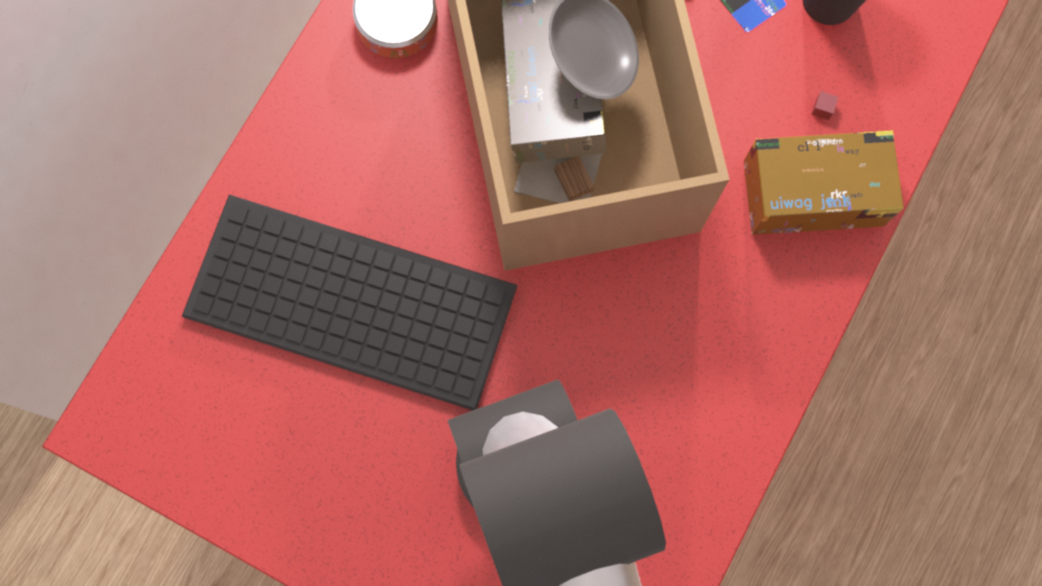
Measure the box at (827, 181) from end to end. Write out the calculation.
Physical span ≈ 14.3 cm
Opposite edges: (746, 187), (898, 177)
Span in the image = √((898 − 746)² + (187 − 177)²) = 152 px
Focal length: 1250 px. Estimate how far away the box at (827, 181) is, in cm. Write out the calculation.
Depth = focal length × physical span / span in the image = 1250 × 14.3 / 152 = 117.6 cm
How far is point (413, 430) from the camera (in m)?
1.200
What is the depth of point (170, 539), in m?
1.804
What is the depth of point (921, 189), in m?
1.926
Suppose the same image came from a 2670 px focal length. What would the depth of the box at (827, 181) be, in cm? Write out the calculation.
Depth = focal length × physical span / span in the image = 2670 × 14.3 / 152 = 251.2 cm
